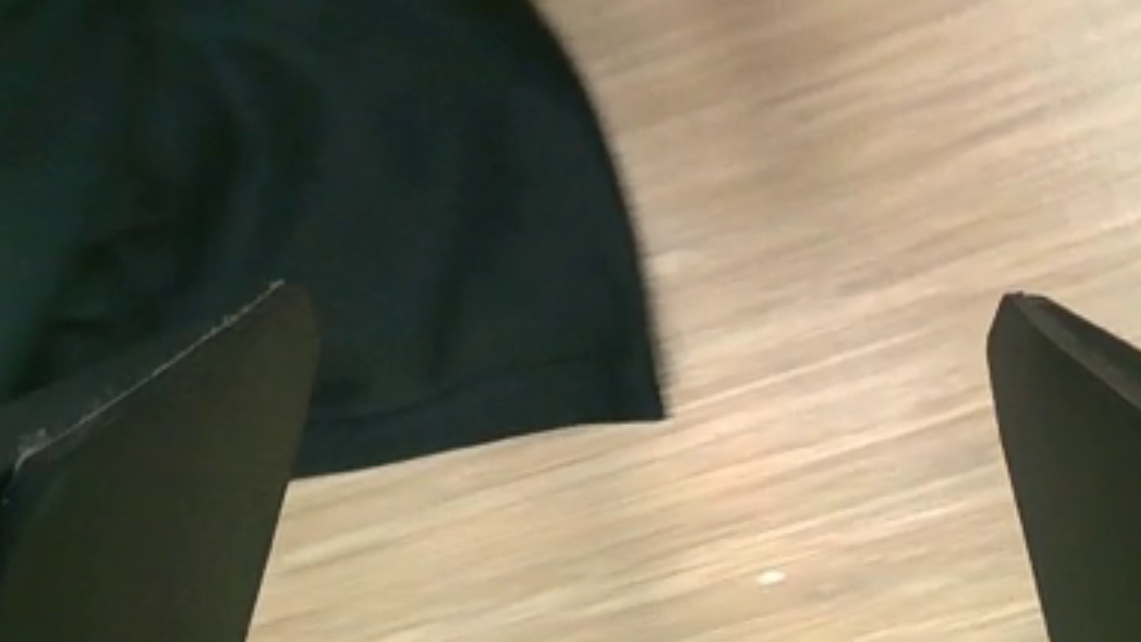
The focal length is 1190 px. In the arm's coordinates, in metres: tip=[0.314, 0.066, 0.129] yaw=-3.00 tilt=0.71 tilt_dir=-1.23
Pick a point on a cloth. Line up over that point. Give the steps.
Cloth: pixel (98, 28)
Spot straight below the gripper: (738, 174)
Offset right in the image ≈ -0.143 m
Offset up in the image ≈ 0.030 m
Image right, in the arm's axes = (cos(yaw), sin(yaw)) = (cos(-3.00), sin(-3.00)) = (-0.990, -0.141)
Image up, in the arm's axes = (-sin(yaw), cos(yaw)) = (0.141, -0.990)
Move = offset right × image right + offset up × image up = -0.143 × (-0.990, -0.141) + 0.030 × (0.141, -0.990) = (0.146, -0.010) m
Target = tip + move = (0.314, 0.066) + (0.146, -0.010) = (0.460, 0.056) m
Length of the move = √(0.146² + (-0.010)²) = 0.146 m
Lined up before the move (within 0.02 m)? 0.146 ≥ 0.02, so no
